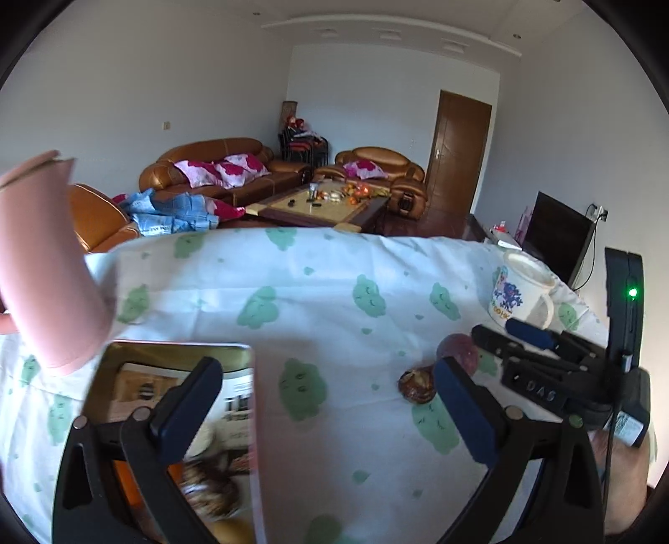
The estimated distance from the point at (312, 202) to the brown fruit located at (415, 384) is 170 cm.
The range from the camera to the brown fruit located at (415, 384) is 21 cm.
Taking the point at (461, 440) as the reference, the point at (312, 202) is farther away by 158 cm.
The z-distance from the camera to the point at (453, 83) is 271 cm.
